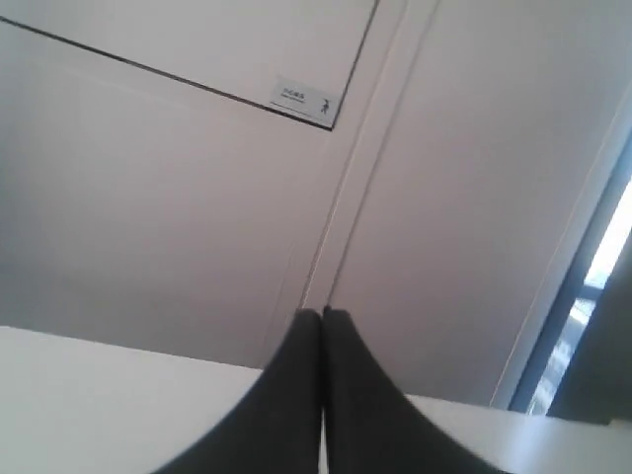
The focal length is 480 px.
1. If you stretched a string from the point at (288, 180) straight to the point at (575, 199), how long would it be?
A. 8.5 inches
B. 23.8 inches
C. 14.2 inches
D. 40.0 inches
B.
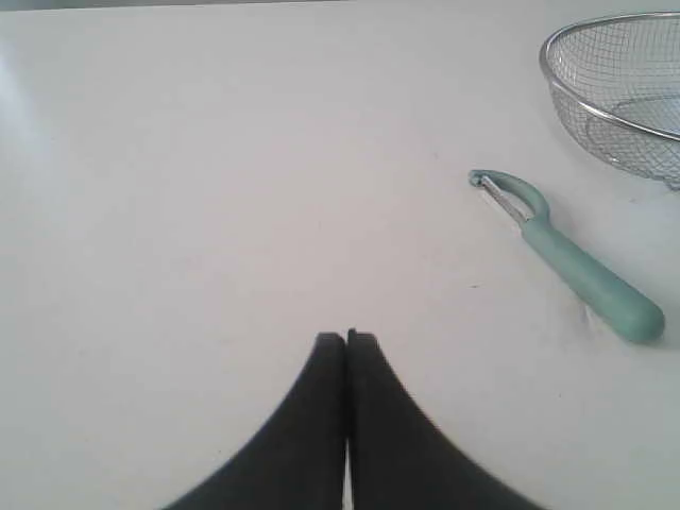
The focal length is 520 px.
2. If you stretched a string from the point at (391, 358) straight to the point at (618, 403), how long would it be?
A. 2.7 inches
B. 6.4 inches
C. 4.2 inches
C.
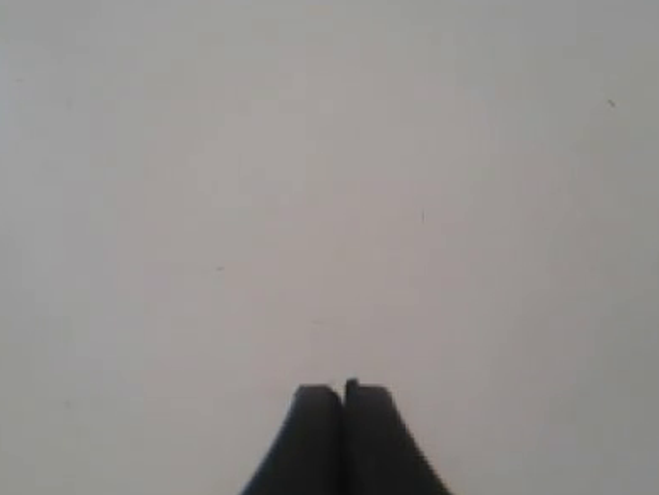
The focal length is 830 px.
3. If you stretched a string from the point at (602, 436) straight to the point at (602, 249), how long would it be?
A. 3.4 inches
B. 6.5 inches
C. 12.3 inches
A.
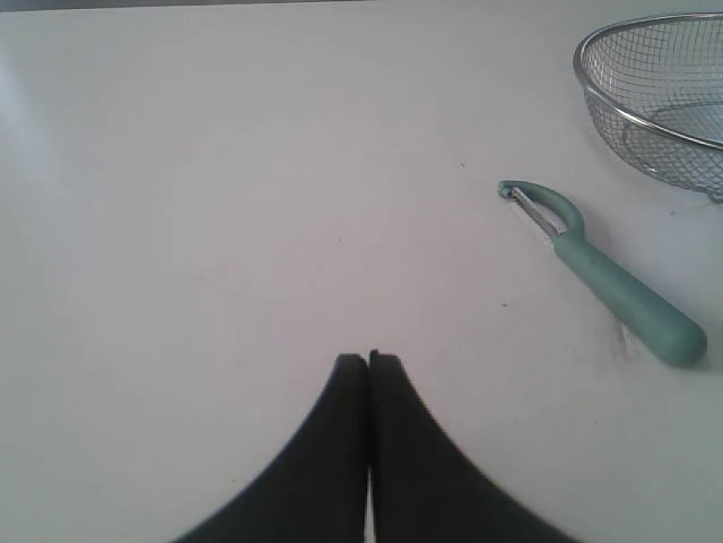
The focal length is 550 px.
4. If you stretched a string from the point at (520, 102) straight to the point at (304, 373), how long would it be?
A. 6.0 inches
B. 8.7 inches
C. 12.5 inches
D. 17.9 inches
C.
